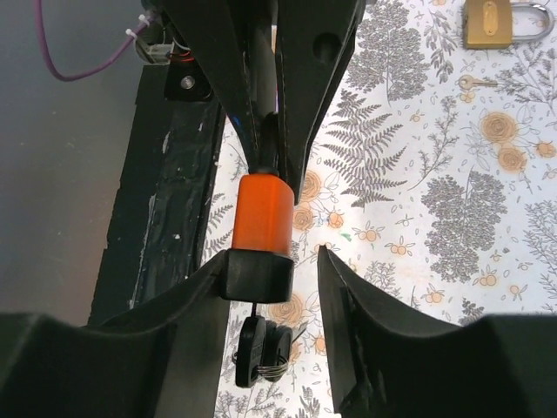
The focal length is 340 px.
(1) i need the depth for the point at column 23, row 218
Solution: Somewhere near 0.465 meters.
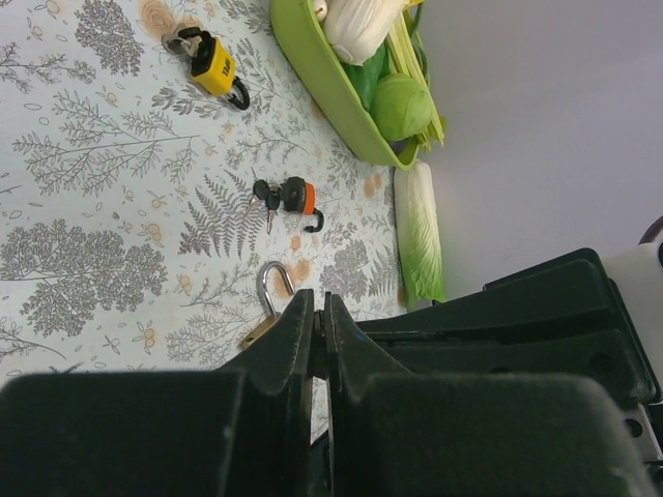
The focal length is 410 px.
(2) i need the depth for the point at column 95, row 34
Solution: Somewhere near 0.335 meters.
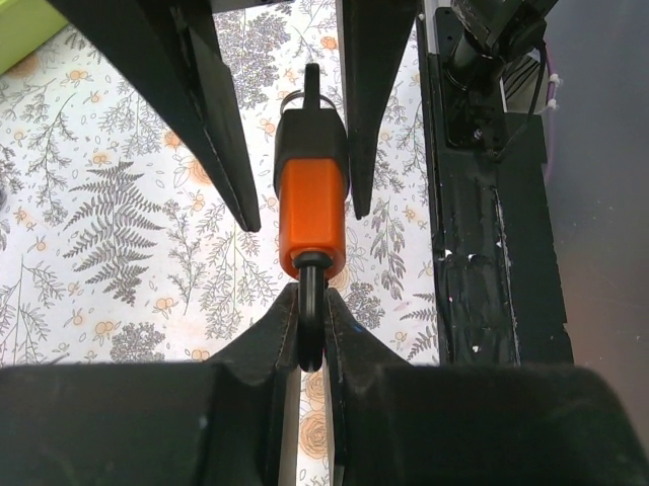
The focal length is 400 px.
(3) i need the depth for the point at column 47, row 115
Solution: Somewhere near 0.438 meters.
